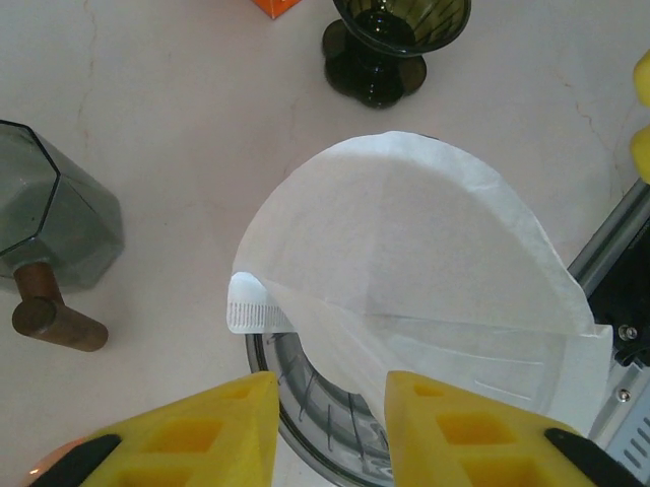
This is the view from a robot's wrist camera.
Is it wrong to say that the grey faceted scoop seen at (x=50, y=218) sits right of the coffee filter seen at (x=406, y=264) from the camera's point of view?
yes

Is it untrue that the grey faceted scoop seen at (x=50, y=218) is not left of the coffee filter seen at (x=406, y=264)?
yes

